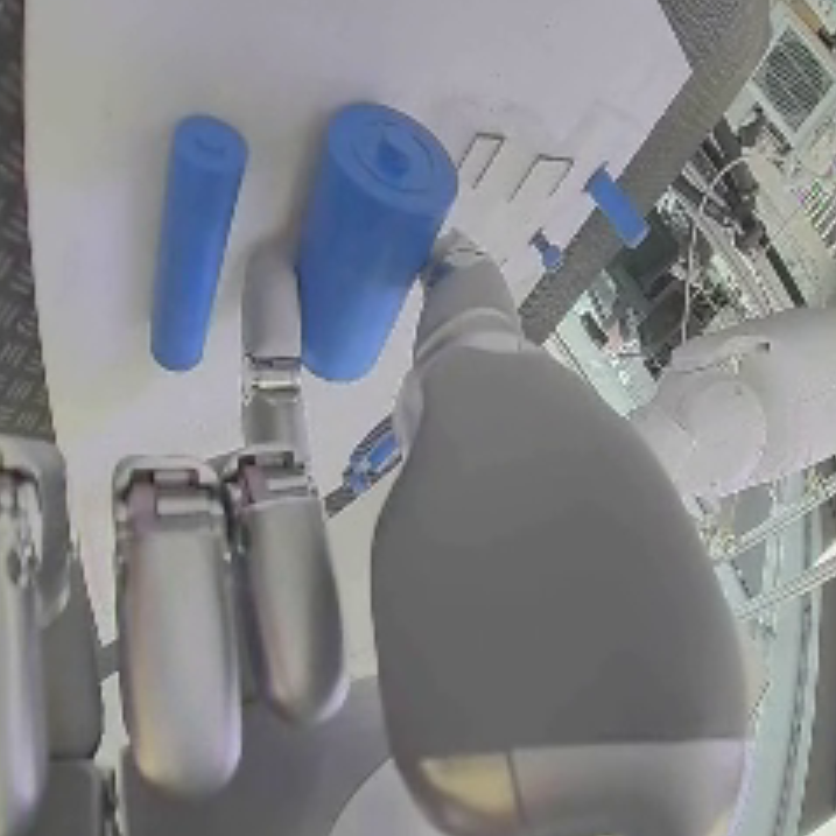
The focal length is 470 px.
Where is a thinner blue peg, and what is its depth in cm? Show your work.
Position in the image: (194, 236)
Edges: (181, 367), (212, 117)
Apparent size = √((212 - 181)² + (367 - 117)²) = 252 px
Actual size ≈ 4.7 cm
Depth = focal length · actual size / apparent size = 470 · 4.7 / 252 = 8.8 cm
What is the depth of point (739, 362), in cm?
31.5
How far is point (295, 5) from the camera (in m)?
0.078
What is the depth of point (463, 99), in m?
0.131
